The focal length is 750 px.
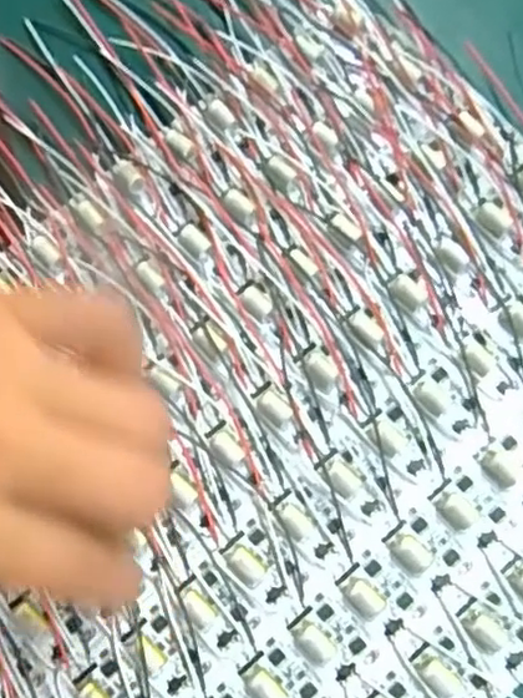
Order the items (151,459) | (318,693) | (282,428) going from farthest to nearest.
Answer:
(282,428), (318,693), (151,459)

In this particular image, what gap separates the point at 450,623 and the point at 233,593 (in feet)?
0.24

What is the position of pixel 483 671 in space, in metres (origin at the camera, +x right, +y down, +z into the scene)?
(0.075, 0.108, 0.238)

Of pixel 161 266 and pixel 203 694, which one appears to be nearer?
pixel 203 694

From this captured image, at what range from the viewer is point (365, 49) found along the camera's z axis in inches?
13.17

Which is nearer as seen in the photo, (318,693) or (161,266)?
(318,693)

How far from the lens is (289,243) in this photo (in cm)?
29.9

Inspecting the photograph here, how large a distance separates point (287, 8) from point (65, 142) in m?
0.11

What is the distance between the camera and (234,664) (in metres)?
0.24

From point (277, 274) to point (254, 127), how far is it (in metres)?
0.07

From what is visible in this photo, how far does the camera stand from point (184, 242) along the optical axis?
0.980ft

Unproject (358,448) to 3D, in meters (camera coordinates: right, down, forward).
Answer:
(0.035, 0.037, 0.269)

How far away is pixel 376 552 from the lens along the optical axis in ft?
0.83

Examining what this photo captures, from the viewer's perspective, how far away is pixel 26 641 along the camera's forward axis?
0.24m

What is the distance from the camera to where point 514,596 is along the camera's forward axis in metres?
0.25

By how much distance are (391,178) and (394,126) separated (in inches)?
0.86

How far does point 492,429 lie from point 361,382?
0.05m

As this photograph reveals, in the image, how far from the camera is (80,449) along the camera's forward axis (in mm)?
179

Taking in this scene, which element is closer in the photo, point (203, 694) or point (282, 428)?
point (203, 694)

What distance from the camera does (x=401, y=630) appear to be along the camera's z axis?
0.24m

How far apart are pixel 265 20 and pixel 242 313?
0.13m

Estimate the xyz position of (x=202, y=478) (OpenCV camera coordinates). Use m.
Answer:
(-0.021, 0.048, 0.266)

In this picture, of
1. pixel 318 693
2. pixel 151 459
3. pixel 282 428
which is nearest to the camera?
pixel 151 459
